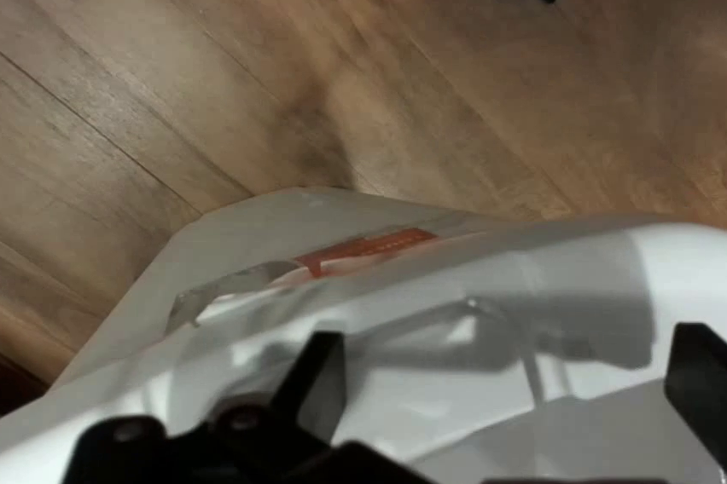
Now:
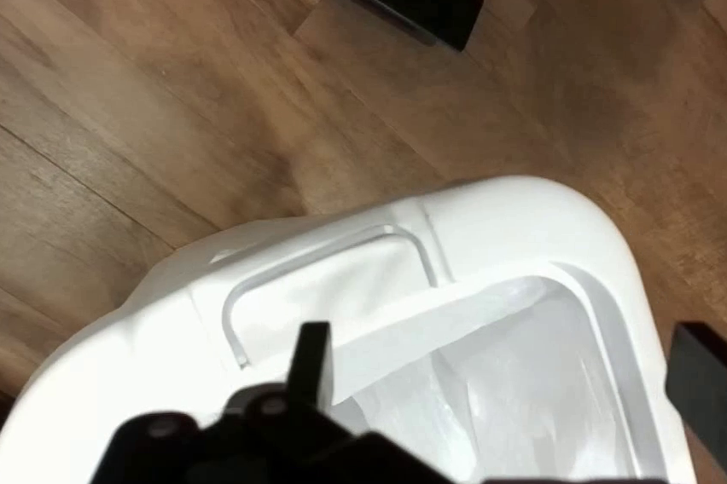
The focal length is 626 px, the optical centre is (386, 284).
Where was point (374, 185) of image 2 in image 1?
[433, 157]
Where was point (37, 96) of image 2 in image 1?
[55, 31]
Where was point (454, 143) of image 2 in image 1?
[529, 112]
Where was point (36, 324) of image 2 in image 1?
[48, 289]
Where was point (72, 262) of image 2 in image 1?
[89, 223]
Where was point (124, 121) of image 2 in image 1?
[152, 66]
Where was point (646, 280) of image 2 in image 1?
out of view
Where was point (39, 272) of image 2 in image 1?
[53, 232]
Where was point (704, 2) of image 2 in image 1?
out of view
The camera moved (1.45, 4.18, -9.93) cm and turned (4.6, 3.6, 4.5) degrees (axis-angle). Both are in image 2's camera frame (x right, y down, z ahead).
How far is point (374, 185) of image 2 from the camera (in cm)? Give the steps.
In image 1: (433, 157)
Lens distortion: small
Corrected for the turn = (433, 157) rotated by (-4.6, -3.6, -4.5) degrees = (385, 207)
Parallax in y = 207 - 185 = 22 px
Pixels from centre = 207 - 284 = -77 px
Depth = (focal length * move down - pixels from centre * move ahead) / parallax = (626 * 4.18 - (-77) * (-9.93)) / 22 = (2616.68 - 764.61) / 22 = 1852.07 / 22 = 84.2 cm
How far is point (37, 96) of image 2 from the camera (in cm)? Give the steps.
In image 1: (55, 31)
Lens distortion: small
Corrected for the turn = (55, 31) rotated by (-4.6, -3.6, -4.5) degrees = (-4, 108)
Parallax in x = -4 - 37 = -41 px
Pixels from centre = -4 - 386 = -390 px
Depth = (focal length * move right - pixels from centre * move ahead) / parallax = (626 * 1.45 - (-390) * (-9.93)) / (-41) = (907.7 - 3872.7) / (-41) = -2965 / (-41) = 72.3 cm
